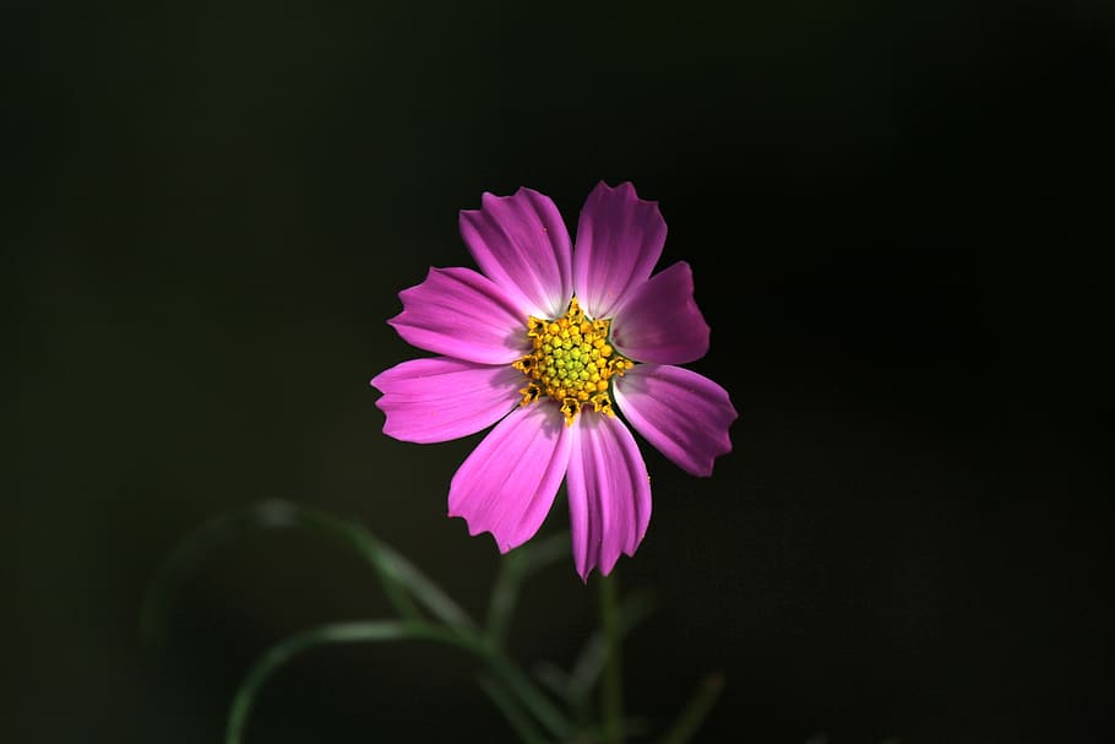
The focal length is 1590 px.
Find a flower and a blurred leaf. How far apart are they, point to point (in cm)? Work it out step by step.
Flower: pixel (559, 370), depth: about 30.1 cm
Blurred leaf: pixel (287, 519), depth: about 29.3 cm
Gap in the image plane: about 5.7 cm
Depth gap = 30.1 - 29.3 = 0.8 cm
Distance = sqrt(gap in the image plane^2 + depth gap^2) = sqrt(5.7^2 + 0.8^2) = 5.8 cm
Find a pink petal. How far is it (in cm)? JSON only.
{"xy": [605, 493], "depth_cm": 28.3}
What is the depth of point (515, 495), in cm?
28.6
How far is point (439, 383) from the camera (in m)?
0.290
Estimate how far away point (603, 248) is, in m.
0.286
